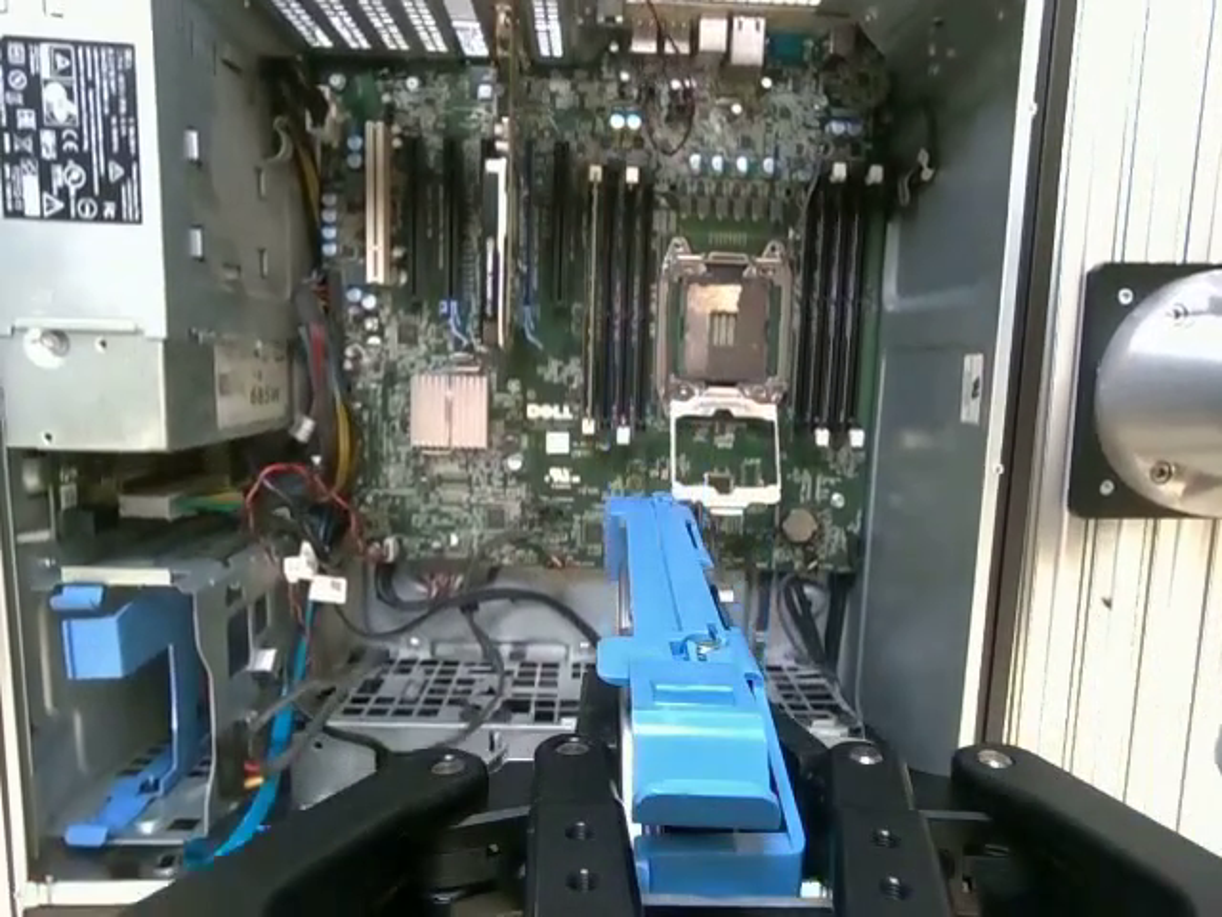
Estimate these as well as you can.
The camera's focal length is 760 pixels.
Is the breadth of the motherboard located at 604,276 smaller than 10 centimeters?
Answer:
no
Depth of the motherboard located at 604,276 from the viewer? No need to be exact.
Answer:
The camera is 43 centimeters from the motherboard located at 604,276.
